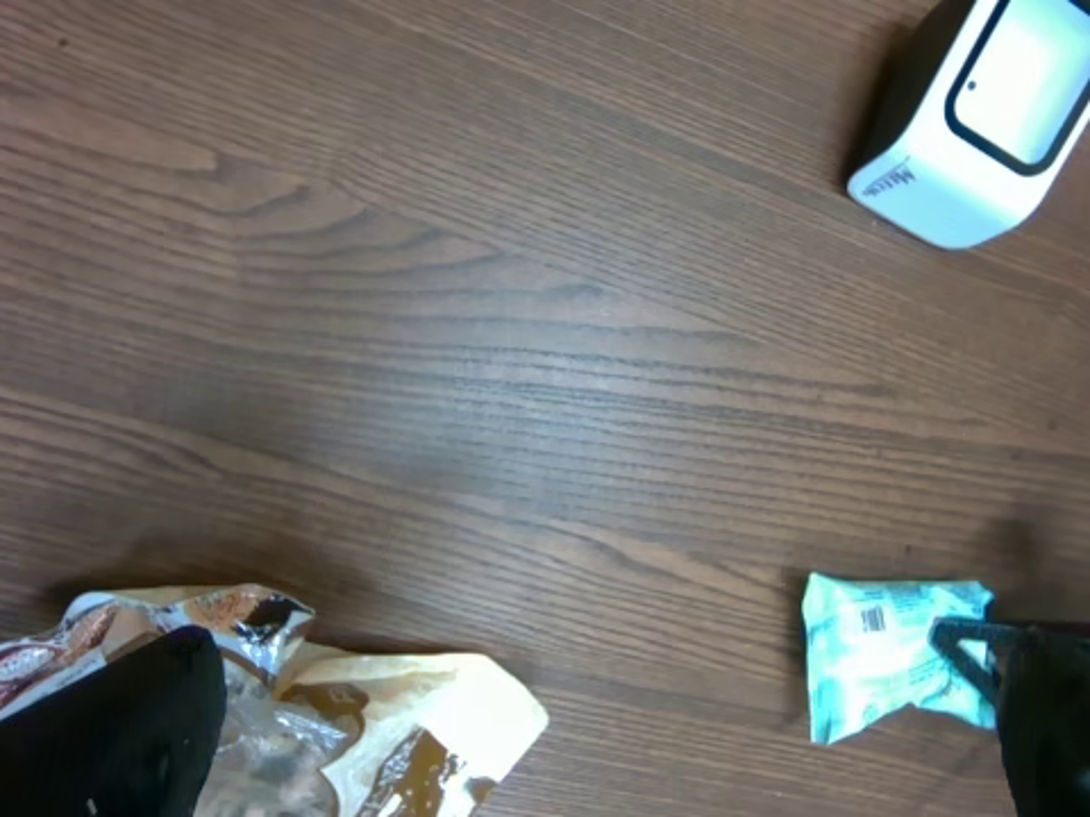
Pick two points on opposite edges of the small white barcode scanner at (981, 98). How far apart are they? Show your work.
Actual size ≈ 10.2 cm
Opposite edges: (903, 53), (1070, 150)
Apparent size = √((1070 − 903)² + (150 − 53)²) = 193 px
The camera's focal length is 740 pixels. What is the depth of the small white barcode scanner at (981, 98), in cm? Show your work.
Distance = focal length × actual size ÷ apparent size = 740 × 10.2 ÷ 193 = 39.1 cm
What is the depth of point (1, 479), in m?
0.303
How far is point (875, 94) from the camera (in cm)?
43.1
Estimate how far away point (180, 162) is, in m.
0.324
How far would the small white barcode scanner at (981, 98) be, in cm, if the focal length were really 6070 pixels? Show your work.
Distance = focal length × actual size ÷ apparent size = 6070 × 10.2 ÷ 193 = 320.8 cm
